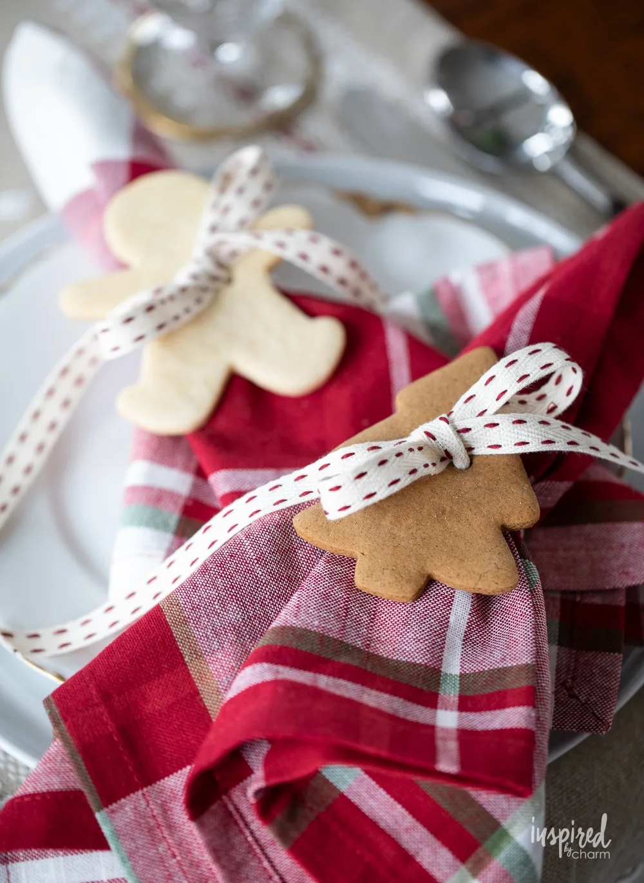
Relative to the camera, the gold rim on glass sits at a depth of 46.7 cm.
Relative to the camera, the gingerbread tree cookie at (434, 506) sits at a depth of 30.8 cm.
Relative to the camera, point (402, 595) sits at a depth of 30.2 cm.
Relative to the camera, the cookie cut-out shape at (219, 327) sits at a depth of 36.0 cm.
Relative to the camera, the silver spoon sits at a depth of 47.4 cm.
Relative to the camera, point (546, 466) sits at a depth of 32.5 cm.
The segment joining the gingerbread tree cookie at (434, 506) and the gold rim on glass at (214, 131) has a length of 22.3 cm.
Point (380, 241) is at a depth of 42.0 cm.
